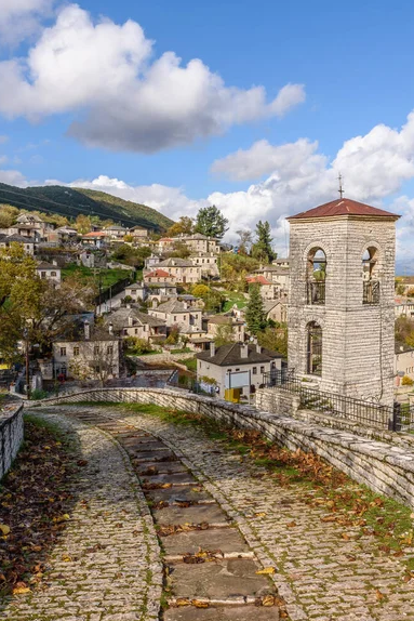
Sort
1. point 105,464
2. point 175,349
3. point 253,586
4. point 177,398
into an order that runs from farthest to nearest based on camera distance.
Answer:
point 175,349
point 177,398
point 105,464
point 253,586

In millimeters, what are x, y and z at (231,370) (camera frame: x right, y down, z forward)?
(2282, 5515, 47097)

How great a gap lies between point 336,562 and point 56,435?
32.3ft

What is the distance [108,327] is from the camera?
57843 mm

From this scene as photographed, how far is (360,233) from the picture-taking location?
1822cm

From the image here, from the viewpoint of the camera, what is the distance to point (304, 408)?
16613 millimetres

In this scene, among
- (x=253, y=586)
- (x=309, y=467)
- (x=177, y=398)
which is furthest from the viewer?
(x=177, y=398)

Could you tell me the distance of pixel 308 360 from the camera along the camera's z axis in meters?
19.5

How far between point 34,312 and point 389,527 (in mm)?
39496

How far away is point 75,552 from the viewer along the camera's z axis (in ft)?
20.1

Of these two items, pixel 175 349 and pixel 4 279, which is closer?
pixel 4 279

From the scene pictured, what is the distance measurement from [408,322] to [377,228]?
2341 inches

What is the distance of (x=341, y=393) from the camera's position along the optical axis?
17966 mm

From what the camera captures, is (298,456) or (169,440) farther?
(169,440)

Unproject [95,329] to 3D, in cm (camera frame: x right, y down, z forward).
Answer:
(-1156, 197, 5312)

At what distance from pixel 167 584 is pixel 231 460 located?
4.79 m

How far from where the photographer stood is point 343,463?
8405 mm

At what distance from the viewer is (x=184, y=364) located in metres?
58.2

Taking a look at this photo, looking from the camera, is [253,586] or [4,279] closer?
[253,586]

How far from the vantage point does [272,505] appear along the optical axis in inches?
292

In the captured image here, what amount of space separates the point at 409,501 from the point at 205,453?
15.6ft

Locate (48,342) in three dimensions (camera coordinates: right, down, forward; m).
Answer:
(-15.25, 3.07, 49.07)

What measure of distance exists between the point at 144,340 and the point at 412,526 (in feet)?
189
